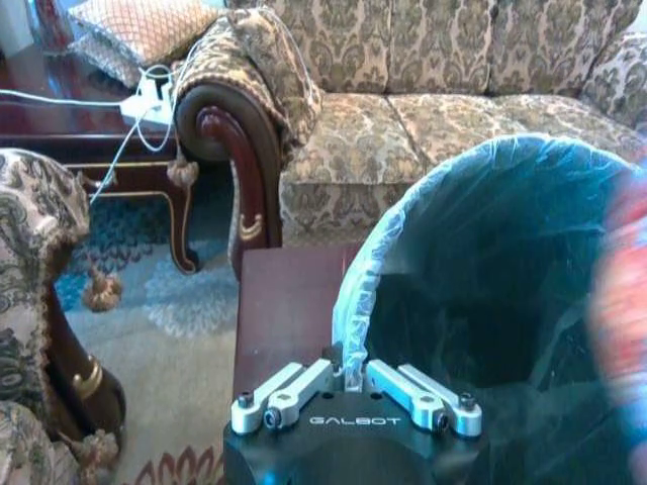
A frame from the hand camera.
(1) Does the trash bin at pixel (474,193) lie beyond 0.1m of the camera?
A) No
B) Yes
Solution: B
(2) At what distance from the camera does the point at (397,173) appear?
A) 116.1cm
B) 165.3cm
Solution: A
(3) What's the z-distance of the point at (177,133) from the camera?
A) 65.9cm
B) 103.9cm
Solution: B
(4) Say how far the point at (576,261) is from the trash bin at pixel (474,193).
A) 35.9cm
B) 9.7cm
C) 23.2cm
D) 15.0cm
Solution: B
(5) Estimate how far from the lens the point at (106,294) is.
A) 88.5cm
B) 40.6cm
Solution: A
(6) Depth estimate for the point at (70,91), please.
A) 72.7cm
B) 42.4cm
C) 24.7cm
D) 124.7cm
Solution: D
